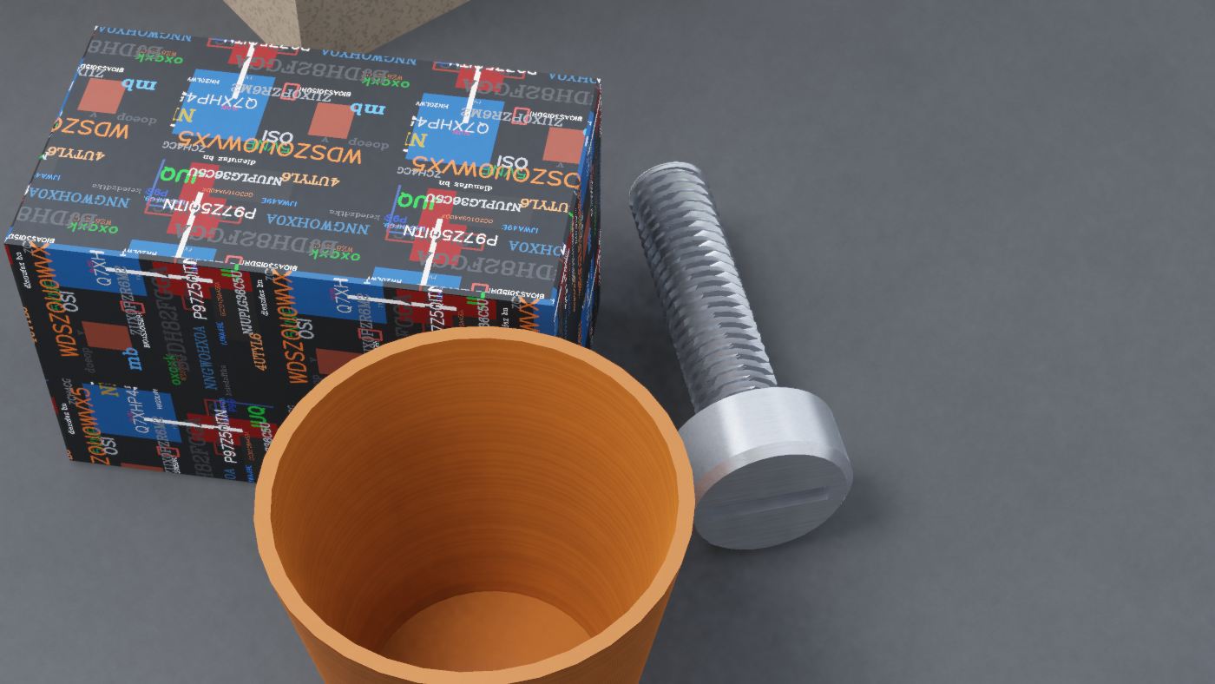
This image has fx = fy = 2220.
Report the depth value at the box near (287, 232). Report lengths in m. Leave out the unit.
0.450

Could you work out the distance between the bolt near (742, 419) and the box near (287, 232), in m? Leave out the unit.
0.103

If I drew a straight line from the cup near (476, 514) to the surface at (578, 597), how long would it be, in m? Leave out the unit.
0.029

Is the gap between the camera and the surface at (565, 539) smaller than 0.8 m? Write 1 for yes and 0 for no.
1

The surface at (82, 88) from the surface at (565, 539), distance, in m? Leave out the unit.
0.141

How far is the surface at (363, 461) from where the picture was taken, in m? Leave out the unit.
0.441

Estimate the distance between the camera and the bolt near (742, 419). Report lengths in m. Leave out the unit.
0.469

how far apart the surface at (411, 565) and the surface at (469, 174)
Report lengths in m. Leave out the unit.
0.083

